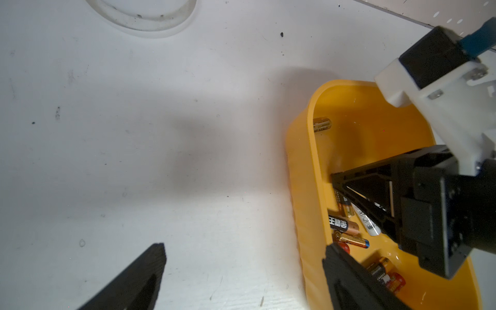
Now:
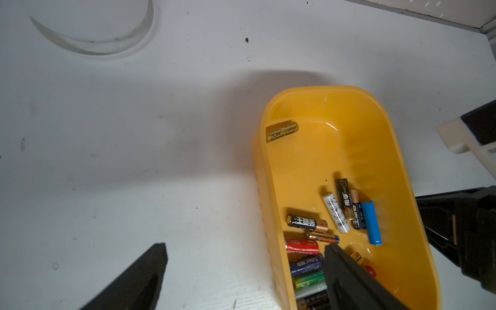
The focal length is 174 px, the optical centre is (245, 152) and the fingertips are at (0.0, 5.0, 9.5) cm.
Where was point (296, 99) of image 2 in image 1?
[335, 93]
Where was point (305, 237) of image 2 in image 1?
[335, 238]
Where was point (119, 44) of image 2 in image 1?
[160, 24]
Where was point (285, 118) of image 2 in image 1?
[318, 113]
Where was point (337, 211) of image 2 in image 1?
[366, 215]
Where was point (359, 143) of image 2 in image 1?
[391, 145]
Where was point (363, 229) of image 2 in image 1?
[391, 234]
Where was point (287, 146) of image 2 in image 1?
[321, 143]
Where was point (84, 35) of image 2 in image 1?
[130, 8]
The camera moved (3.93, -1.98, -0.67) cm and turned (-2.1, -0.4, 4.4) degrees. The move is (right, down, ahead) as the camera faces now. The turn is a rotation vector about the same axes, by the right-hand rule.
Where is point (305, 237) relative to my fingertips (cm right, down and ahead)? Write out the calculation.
Match in image 1: (335, 238)
Lens distortion: small
Corrected for the turn = (335, 238) rotated by (2.1, 0.4, -4.4) degrees = (341, 223)
Shift in x = 341 - 305 = 36 px
Pixels from centre = 341 - 245 = 96 px
Depth = (focal length · move right - pixels from centre · move ahead) / shift = (174 · 3.93 - 96 · (-0.67)) / 36 = (683.82 - (-64.32)) / 36 = 748.14 / 36 = 20.8 cm
Right of the camera ≈ 7.2 cm
Down from the camera ≈ 9.5 cm
From the fingertips = (right, down, depth) - fingertips = (7.2, 9.5, 20.8) - (0.0, 5.0, 9.5) = (7.2, 4.5, 11.3) cm
Is that point where the fingertips would close? no
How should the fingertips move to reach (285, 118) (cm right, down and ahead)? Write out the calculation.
Match in image 1: (318, 113)
Lens distortion: small
Corrected for the turn = (318, 113) rotated by (2.1, 0.4, -4.4) degrees = (317, 100)
Shift in x = 317 - 285 = 32 px
Pixels from centre = 317 - 245 = 72 px
Depth = (focal length · move right - pixels from centre · move ahead) / shift = (174 · 3.93 - 72 · (-0.67)) / 32 = (683.82 - (-48.24)) / 32 = 732.06 / 32 = 22.9 cm
Right of the camera ≈ 5.2 cm
Down from the camera ≈ -4.2 cm
From the fingertips = (right, down, depth) - fingertips = (5.2, -4.2, 22.9) - (0.0, 5.0, 9.5) = (5.2, -9.2, 13.4) cm
Is that point where the fingertips would close? no
